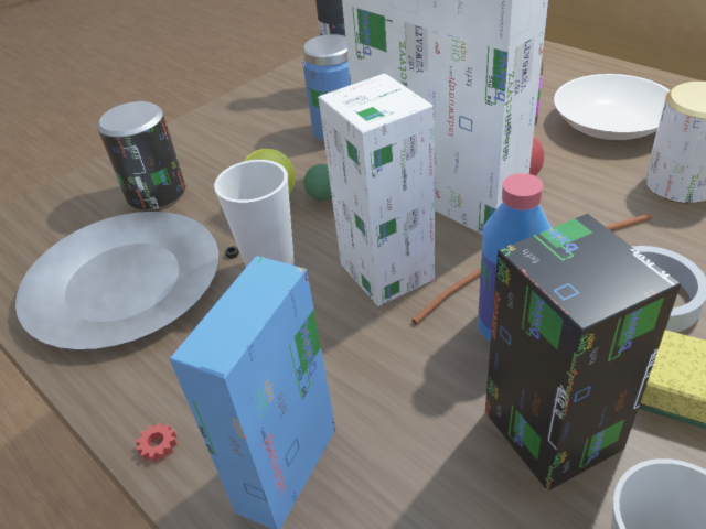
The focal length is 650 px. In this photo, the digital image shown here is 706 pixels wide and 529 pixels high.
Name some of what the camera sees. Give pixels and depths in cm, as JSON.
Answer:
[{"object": "box", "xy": [382, 184], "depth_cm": 54.7}, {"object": "plate", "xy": [117, 280], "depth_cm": 69.3}, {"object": "can", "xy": [142, 154], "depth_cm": 73.4}]

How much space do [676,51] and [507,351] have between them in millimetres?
754

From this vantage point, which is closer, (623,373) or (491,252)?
(623,373)

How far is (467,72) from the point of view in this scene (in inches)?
23.52

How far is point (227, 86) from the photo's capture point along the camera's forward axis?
2.595m

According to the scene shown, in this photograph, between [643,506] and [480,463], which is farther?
[480,463]

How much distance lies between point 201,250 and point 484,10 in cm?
37.2

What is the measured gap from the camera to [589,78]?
87.1 centimetres

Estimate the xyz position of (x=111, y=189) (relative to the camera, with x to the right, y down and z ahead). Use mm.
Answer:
(-306, -96, 831)

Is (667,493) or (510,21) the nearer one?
(667,493)

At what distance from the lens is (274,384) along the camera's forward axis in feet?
1.354

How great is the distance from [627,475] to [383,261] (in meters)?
0.281

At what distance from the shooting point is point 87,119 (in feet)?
8.176

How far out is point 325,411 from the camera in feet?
1.660

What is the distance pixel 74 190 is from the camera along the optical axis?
32.96 inches

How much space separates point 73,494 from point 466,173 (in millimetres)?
1084

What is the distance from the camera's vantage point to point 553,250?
41.2 centimetres

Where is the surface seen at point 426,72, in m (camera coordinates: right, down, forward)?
(0.071, -0.186, 0.634)
